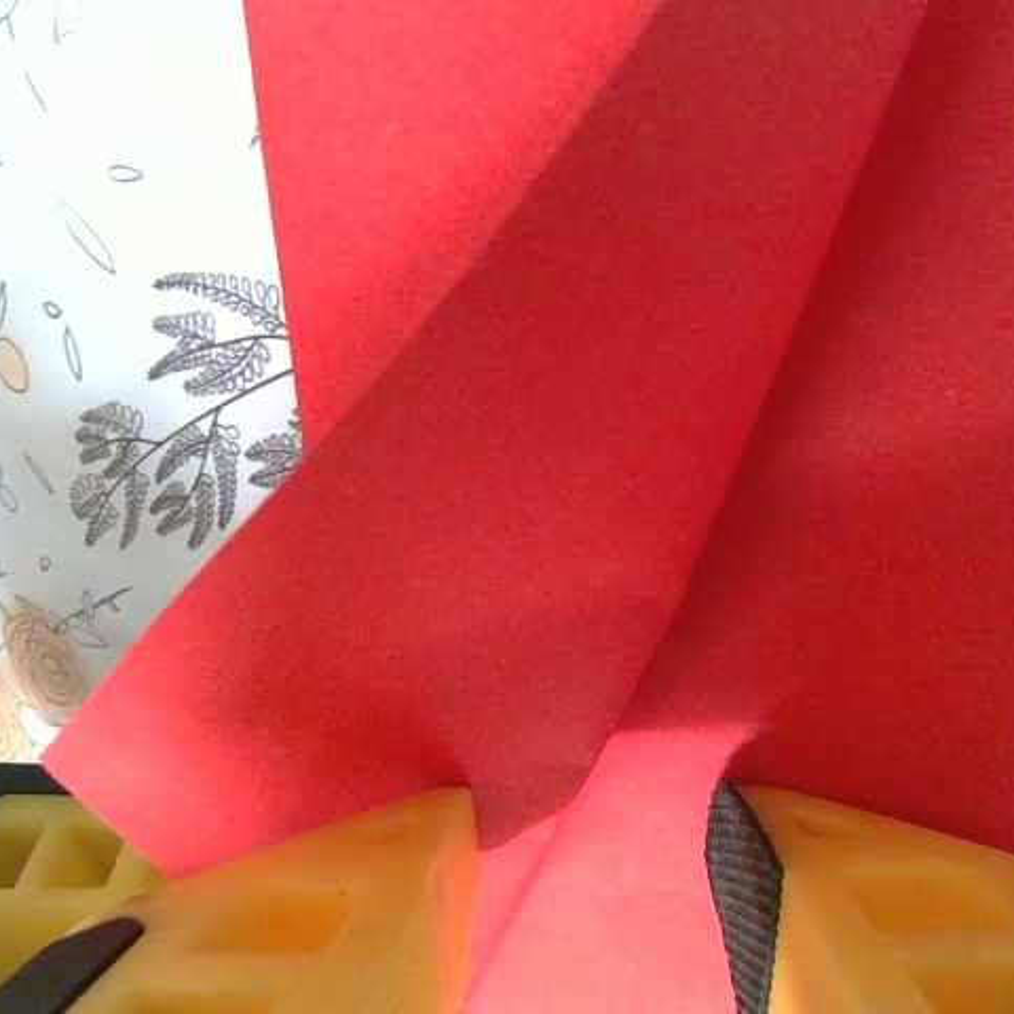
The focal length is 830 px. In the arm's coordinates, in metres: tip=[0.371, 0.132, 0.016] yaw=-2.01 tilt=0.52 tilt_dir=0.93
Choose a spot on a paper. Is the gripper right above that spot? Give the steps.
Paper: pixel (759, 381)
Spot straight below the gripper: (617, 806)
Gap right in the image ≈ 0.014 m
Gap up in the image ≈ 0.051 m
Image right, in the arm's axes = (cos(yaw), sin(yaw)) = (cos(-2.01), sin(-2.01)) = (-0.425, -0.905)
Image up, in the arm's axes = (-sin(yaw), cos(yaw)) = (0.905, -0.425)
Move = gap right × image right + gap up × image up = 0.014 × (-0.425, -0.905) + 0.051 × (0.905, -0.425) = (0.040, -0.034) m
Goal = tip + move = (0.371, 0.132) + (0.040, -0.034) = (0.411, 0.098) m
Length of the move = √(0.040² + (-0.034)²) = 0.052 m
Lined up (within 0.02 m)? 0.052 ≥ 0.02, so no
